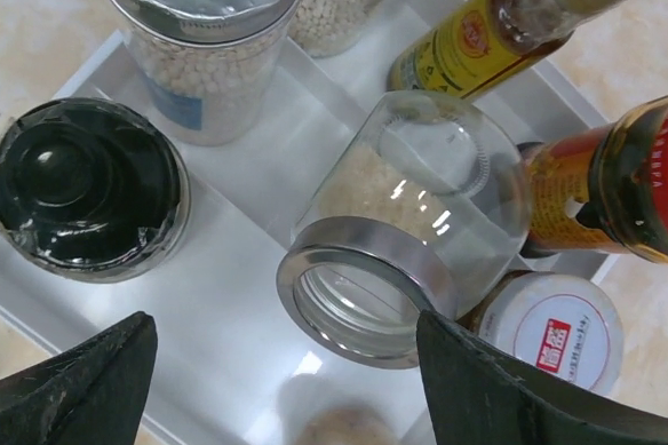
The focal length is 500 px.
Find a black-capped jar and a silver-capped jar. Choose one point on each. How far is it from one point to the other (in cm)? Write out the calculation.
Black-capped jar: at (87, 174), depth ≈ 12.1 cm
Silver-capped jar: at (208, 20), depth ≈ 12.0 cm
Difference across the image ≈ 4.8 cm
Depth difference = 12.1 − 12.0 = 0.1 cm
Total distance = √(difference across the image² + depth difference²) = √(4.8² + 0.1²) = 4.8 cm
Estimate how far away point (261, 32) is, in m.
0.134
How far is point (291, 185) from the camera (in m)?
0.278
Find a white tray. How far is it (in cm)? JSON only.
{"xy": [246, 378], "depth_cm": 27.4}
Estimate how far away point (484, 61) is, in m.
0.203
